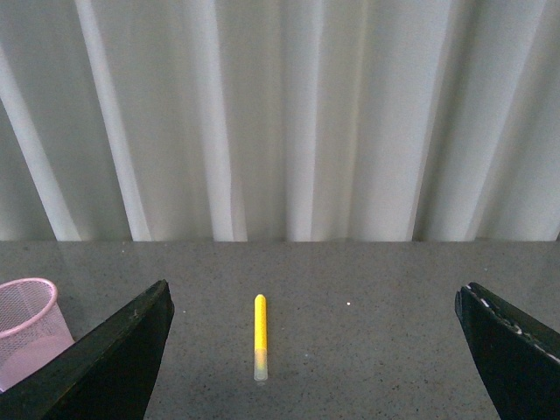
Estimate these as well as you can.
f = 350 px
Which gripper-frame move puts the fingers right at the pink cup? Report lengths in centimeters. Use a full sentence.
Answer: For the tool tip to get to the pink cup, move it 27 centimeters to the left, 23 centimeters down and 18 centimeters forward.
